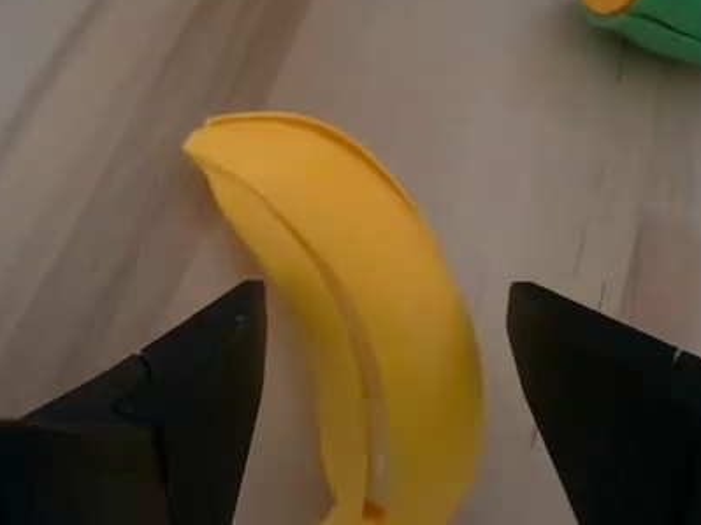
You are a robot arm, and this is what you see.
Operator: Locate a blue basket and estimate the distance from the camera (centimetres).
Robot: I can't answer that: there isn't a blue basket in the photo.
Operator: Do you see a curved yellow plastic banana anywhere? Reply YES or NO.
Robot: YES
